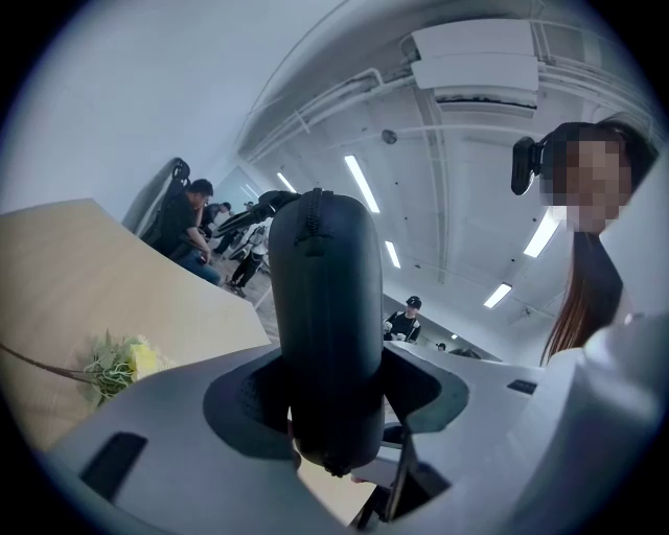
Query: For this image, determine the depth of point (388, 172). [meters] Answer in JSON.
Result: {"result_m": 2.792}
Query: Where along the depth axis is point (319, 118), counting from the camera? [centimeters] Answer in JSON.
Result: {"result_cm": 163.6}
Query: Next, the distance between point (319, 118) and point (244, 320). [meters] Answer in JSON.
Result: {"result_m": 2.419}
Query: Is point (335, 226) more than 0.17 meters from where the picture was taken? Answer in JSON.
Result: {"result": false}
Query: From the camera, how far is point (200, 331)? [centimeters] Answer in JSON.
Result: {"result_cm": 38.7}
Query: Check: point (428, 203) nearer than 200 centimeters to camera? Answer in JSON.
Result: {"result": false}
